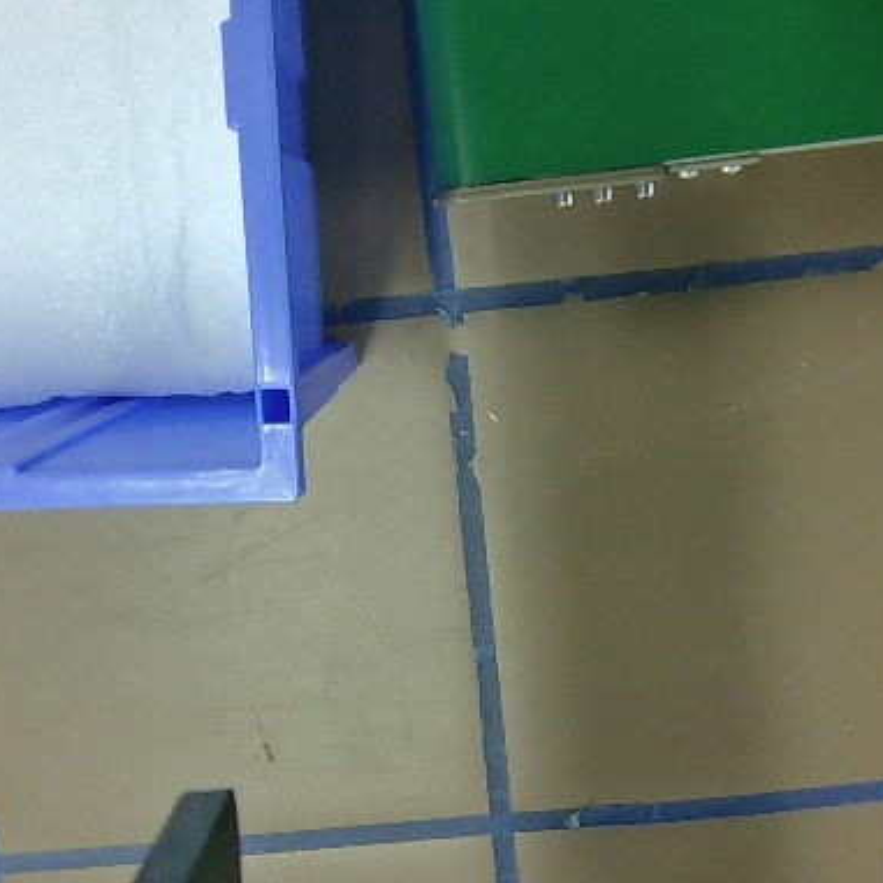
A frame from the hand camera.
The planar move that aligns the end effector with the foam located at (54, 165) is 7 in left and 5 in up.
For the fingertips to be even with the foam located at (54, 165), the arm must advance 10 in.
